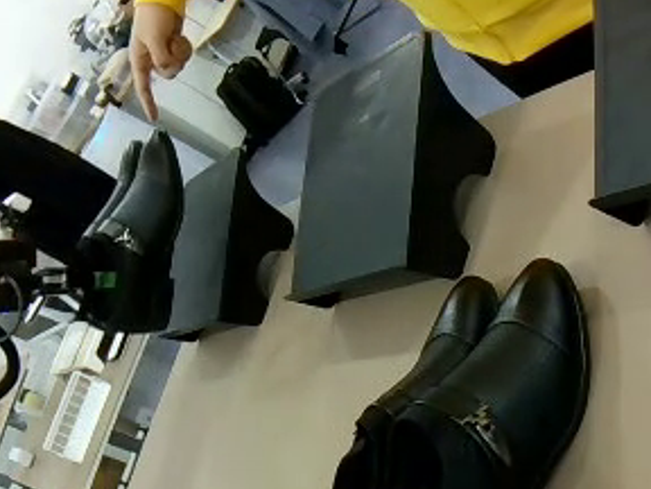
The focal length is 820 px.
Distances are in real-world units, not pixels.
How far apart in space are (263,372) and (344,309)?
0.163 m

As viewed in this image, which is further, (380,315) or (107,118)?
(107,118)

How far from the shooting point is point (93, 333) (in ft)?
8.616

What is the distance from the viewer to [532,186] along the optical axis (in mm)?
713

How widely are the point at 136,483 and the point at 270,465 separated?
0.422 meters

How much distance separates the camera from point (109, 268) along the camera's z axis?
1.033 m

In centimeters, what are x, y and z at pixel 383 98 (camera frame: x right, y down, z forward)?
(5.6, -14.6, 80.6)

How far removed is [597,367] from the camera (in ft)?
1.771

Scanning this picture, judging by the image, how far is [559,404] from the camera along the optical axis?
52.3 cm

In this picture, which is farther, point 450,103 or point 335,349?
point 335,349

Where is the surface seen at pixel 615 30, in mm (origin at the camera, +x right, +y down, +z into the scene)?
(205, -159, 554)

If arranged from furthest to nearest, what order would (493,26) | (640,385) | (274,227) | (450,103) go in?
(274,227)
(493,26)
(450,103)
(640,385)

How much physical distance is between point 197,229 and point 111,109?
3.476 m

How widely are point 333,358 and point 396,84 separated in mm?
294

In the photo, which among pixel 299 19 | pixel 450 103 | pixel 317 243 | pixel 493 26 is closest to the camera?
pixel 450 103

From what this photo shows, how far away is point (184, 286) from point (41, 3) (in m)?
3.780

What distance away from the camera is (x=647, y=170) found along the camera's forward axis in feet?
1.635

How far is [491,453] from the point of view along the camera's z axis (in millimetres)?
492

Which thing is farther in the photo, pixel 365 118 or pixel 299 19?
pixel 299 19

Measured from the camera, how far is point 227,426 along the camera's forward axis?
101.5cm

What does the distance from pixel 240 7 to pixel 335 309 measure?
12.146 ft

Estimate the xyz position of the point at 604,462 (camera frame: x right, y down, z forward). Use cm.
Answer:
(18.0, 13.7, 49.2)

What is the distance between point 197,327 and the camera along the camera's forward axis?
1.097 m
